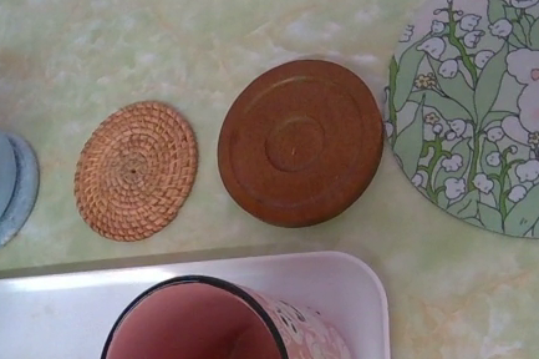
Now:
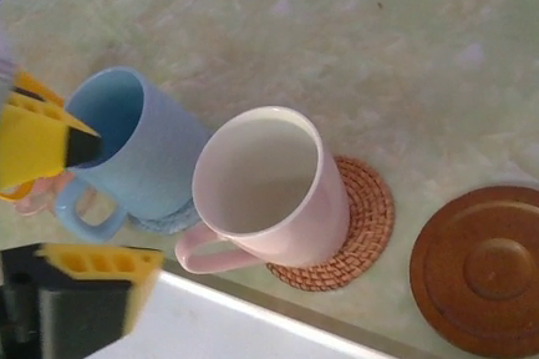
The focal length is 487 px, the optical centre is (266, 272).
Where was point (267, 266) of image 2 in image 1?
[99, 233]
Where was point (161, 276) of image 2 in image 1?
[9, 287]
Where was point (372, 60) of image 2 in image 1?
[132, 8]
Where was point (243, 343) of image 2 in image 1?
[103, 313]
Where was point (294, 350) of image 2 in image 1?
hidden
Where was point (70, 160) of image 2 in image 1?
out of view
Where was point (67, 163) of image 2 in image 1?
out of view
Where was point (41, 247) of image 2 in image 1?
out of view
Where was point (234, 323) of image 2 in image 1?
[89, 299]
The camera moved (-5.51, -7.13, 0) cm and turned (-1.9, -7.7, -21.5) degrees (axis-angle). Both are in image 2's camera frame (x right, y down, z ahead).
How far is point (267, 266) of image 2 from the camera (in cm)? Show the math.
In image 1: (99, 233)
Lens distortion: small
Without the rotation = (99, 233) rotated by (1.9, 7.7, 21.5) degrees = (195, 174)
Disparity in y = 174 - 266 = -92 px
Pixels from centre = 174 - 272 = -98 px
Depth = (focal length · move down - pixels from centre · move ahead) / disparity = (487 · (-7.13) - (-98) · 0) / (-92) = (-3472.31 - 0) / (-92) = -3472.31 / (-92) = 37.7 cm
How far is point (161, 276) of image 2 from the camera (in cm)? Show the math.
In image 1: (9, 287)
Lens distortion: small
Without the rotation = (9, 287) rotated by (1.9, 7.7, 21.5) degrees = (100, 193)
Disparity in y = 193 - 276 = -83 px
Pixels from centre = 193 - 272 = -79 px
Depth = (focal length · move down - pixels from centre · move ahead) / disparity = (487 · (-7.13) - (-79) · 0) / (-83) = (-3472.31 - 0) / (-83) = -3472.31 / (-83) = 41.8 cm
